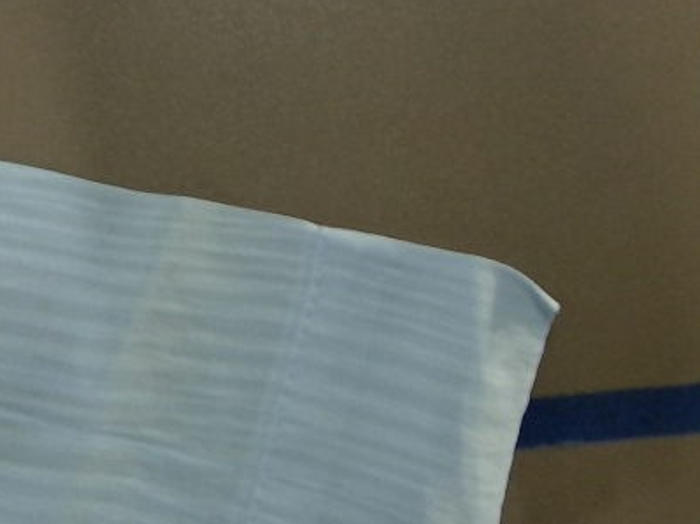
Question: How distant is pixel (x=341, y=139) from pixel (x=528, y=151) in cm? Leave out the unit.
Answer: 3.8

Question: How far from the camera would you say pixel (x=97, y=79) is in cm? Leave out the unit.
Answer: 16.0

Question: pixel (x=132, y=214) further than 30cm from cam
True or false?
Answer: false

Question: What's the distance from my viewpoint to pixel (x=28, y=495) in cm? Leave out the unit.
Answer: 16.1

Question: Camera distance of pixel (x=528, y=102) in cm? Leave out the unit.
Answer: 16.4

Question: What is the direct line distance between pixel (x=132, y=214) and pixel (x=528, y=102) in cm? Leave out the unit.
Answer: 8.3

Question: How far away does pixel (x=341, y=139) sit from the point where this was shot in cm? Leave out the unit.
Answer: 16.3

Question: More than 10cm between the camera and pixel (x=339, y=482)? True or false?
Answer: true

